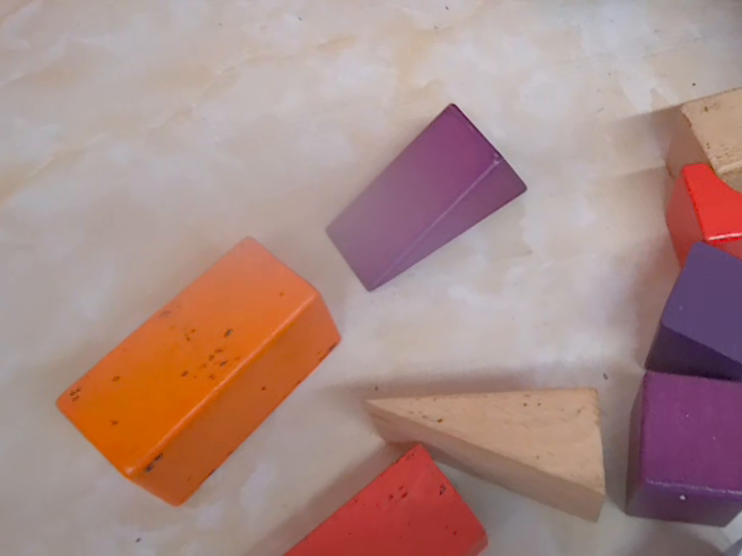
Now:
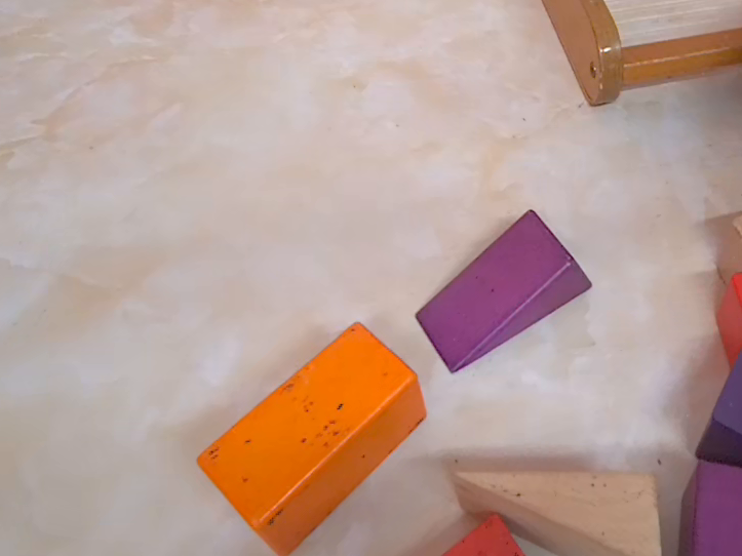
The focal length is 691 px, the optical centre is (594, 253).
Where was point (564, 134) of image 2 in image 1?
[493, 24]
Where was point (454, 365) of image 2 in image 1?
[371, 283]
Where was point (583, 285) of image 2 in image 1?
[517, 189]
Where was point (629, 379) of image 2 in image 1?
[570, 288]
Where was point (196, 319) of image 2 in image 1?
[65, 245]
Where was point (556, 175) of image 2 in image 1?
[484, 69]
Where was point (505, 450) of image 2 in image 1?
[432, 374]
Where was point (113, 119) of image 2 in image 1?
out of view
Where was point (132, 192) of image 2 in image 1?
out of view
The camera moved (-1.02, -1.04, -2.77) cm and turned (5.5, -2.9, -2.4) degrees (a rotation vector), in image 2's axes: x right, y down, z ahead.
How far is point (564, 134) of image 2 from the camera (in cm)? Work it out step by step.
Match in image 1: (493, 24)
Lens distortion: small, but non-square pixels can throw off triangulation
Depth ≈ 32.4 cm
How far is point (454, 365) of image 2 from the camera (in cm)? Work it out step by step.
Match in image 1: (371, 283)
Lens distortion: small
With the camera's turn undone = (371, 283) rotated by (-5.5, 2.9, 2.4) degrees = (405, 340)
Shift in x = 405 − 454 = -49 px
Pixels from centre = 405 − 594 = -189 px
Depth = (focal length × move right − pixels from centre × move ahead) / shift = (691 × (-1.02) − (-189) × (-2.77)) / (-49) = (-704.82 − 523.53) / (-49) = -1228.35 / (-49) = 25.1 cm
